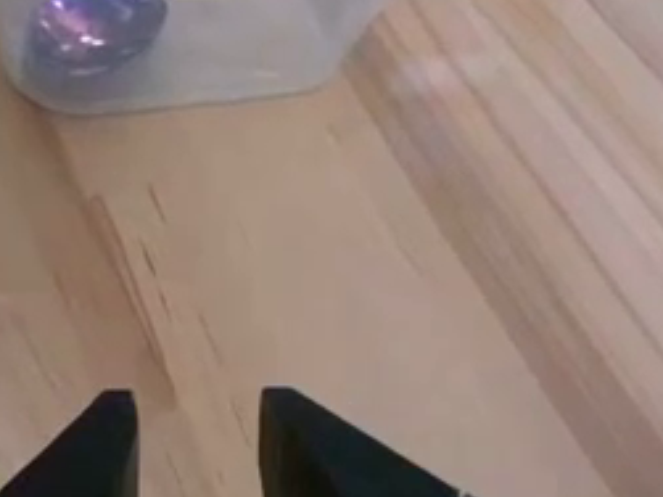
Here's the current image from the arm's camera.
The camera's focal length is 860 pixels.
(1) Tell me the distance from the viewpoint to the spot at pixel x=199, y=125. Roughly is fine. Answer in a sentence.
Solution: The distance between the lens and the spot at pixel x=199, y=125 is 29 cm.
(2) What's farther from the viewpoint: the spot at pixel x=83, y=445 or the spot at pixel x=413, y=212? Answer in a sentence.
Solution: Looking at the spot at pixel x=83, y=445 and the spot at pixel x=413, y=212, the one further back is the spot at pixel x=413, y=212.
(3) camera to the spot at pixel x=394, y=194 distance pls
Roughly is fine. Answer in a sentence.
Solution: In this image, the depth of the spot at pixel x=394, y=194 is roughly 30 cm.
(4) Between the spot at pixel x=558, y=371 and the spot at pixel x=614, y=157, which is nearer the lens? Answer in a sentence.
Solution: Comparing the spot at pixel x=614, y=157 with the spot at pixel x=558, y=371, the nearer to the camera is the spot at pixel x=558, y=371.
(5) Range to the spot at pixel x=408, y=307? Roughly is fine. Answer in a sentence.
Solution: From the lens, the spot at pixel x=408, y=307 is about 28 cm away.
